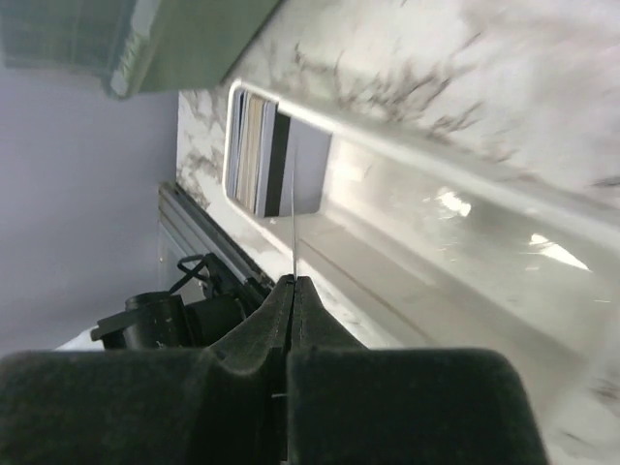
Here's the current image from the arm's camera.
Operator: How far back from the lens is the spot at pixel <7, 254>?
Robot: ~52.5 centimeters.
Operator: Check the photo: how much farther is the spot at pixel <140, 260> than the spot at pixel <597, 292>?
Robot: ~49.0 centimeters.
Operator: How far away does the spot at pixel <434, 284> sit from the point where this was shot?
Robot: ~23.8 centimeters.
Operator: What's the straight distance from the spot at pixel <148, 114> over to the spot at pixel <552, 257>?
Robot: ~54.6 centimeters.
Operator: Measure how far the spot at pixel <7, 254> and the spot at pixel <140, 260> are from each other.
Robot: ~18.8 centimeters.
